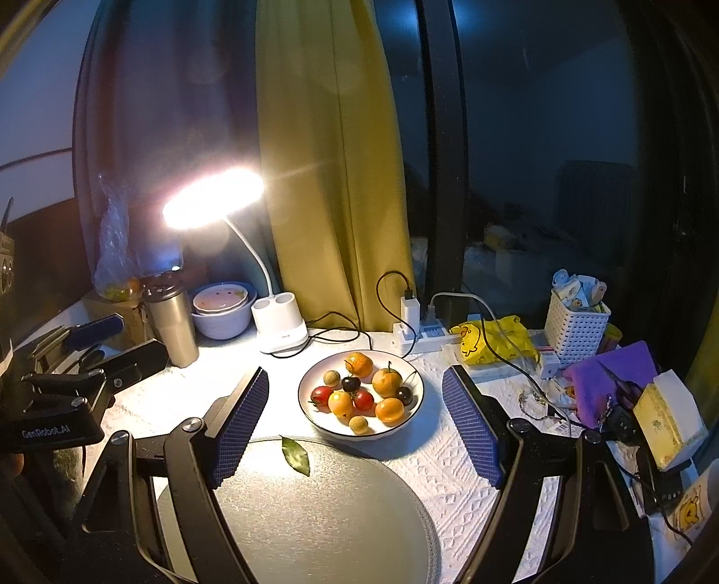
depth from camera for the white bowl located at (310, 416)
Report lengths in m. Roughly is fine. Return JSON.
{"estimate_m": 0.34}
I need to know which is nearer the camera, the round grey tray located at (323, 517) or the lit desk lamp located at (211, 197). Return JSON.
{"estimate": "round grey tray"}
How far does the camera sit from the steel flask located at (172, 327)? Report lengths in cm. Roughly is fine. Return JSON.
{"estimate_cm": 40}
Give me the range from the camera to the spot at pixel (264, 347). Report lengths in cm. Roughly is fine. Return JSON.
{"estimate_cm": 50}
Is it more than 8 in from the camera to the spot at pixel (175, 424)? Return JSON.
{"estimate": true}
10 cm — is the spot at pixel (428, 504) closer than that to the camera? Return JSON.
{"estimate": false}
